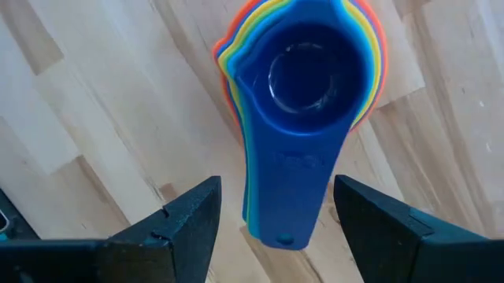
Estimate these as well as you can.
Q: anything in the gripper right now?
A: Nothing gripped, the fingers are open
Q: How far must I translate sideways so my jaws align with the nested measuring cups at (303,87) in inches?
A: right by 0.5
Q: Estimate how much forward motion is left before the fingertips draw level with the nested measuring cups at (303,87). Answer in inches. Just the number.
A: 1.3
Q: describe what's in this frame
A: A nested stack of colourful measuring cups, with a blue one on top, lies on a light wood-grain surface with dark gripper fingers at the bottom of the view.
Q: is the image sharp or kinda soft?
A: It's a bit soft and low-res, but the main shapes are still easy to make out.
